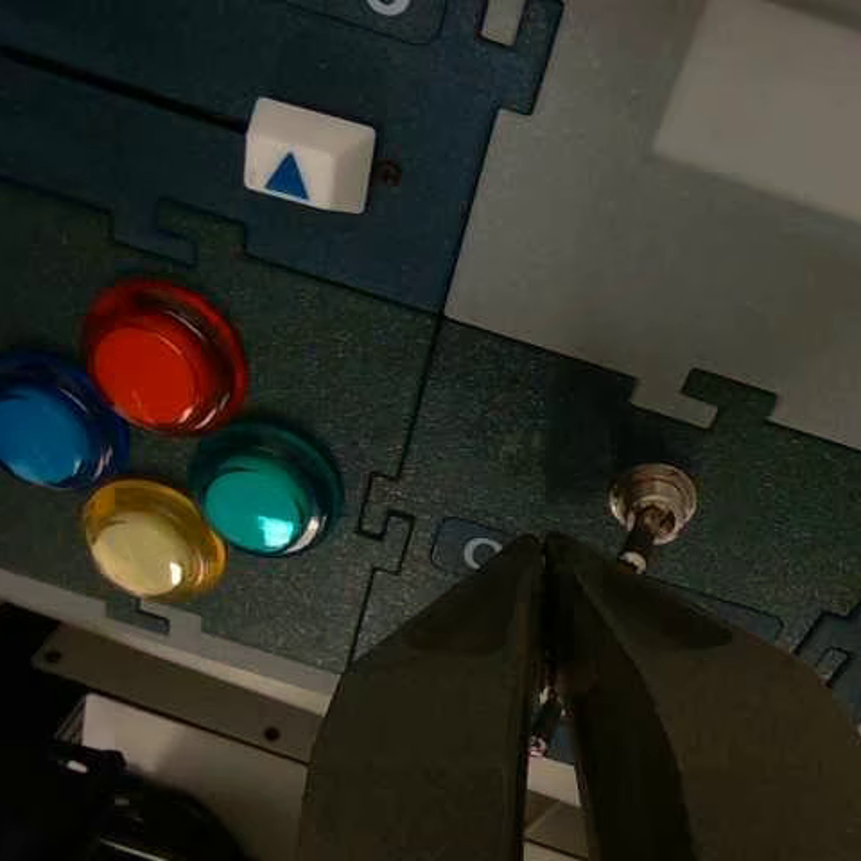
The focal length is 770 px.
| the top switch width across | 0.8 in |
